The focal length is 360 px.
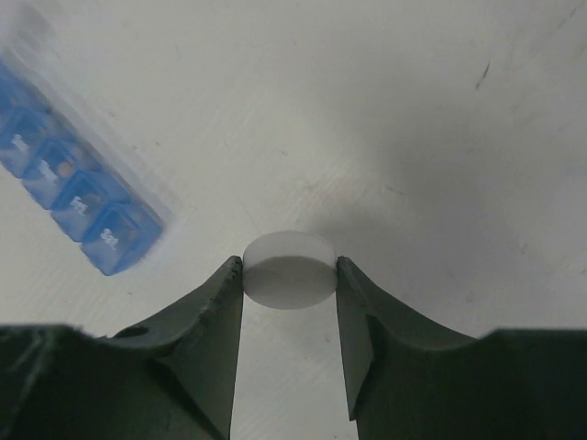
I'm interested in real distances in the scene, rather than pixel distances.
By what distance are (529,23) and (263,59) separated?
5.18 inches

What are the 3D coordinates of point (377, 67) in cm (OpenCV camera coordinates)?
(4.3, -8.0, 18.4)

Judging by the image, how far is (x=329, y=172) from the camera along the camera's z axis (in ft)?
0.638

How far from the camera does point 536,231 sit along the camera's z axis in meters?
0.172

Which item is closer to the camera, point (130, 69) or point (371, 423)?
point (371, 423)

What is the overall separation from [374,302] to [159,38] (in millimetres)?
205

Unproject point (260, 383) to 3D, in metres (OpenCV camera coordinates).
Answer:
(-0.021, 0.097, 0.215)

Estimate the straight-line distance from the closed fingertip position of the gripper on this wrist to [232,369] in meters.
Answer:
0.055

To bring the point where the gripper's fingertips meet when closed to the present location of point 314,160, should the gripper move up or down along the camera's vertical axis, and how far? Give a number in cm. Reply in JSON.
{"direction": "up", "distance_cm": 5.1}

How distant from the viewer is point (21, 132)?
0.711 feet

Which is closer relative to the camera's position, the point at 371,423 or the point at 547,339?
the point at 547,339

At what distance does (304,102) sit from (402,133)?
0.055m

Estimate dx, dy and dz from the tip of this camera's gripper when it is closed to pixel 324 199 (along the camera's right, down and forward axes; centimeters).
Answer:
(1.8, -3.0, 4.7)

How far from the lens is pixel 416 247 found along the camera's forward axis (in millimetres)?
186

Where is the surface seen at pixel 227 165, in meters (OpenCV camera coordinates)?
(-0.039, -0.033, 0.208)

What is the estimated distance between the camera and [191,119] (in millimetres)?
212

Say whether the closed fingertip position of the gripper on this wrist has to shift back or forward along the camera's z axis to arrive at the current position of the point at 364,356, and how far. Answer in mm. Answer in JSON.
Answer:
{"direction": "back", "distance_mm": 68}

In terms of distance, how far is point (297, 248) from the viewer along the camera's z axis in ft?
0.433

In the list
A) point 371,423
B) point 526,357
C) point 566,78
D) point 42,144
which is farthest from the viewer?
point 42,144

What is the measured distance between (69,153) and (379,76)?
18.3 cm

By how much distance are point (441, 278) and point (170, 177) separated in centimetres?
16.6

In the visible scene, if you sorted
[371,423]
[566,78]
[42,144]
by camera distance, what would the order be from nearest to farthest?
[371,423] < [566,78] < [42,144]

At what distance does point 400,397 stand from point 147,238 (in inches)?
7.38

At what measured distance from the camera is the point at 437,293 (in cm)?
18.6

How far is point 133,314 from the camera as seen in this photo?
0.233 metres

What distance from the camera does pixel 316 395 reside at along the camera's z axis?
0.207 meters
